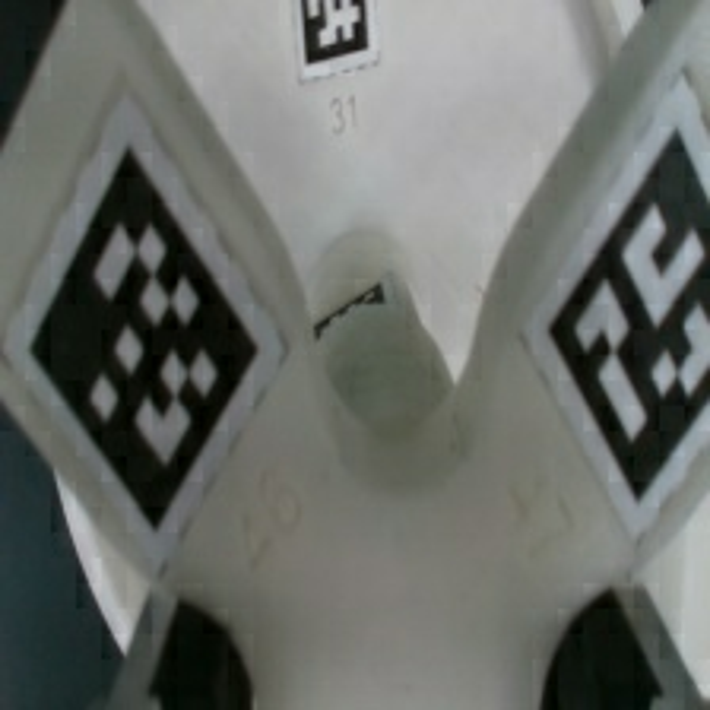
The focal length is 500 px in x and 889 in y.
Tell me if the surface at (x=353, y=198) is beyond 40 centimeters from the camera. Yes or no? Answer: No.
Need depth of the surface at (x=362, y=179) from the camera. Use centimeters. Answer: 16.5 centimeters.
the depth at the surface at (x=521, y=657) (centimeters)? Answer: 7.0 centimeters.
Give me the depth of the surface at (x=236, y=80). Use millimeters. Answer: 158 millimeters.
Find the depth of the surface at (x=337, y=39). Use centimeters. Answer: 15.8 centimeters.
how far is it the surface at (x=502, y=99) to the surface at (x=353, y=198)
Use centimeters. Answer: 5.2 centimeters.
